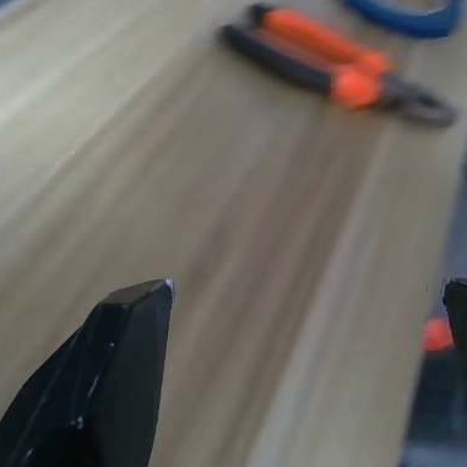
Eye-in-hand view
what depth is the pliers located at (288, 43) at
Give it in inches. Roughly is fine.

About 13 in from the camera.

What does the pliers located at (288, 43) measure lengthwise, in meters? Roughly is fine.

Estimated 0.15 m.

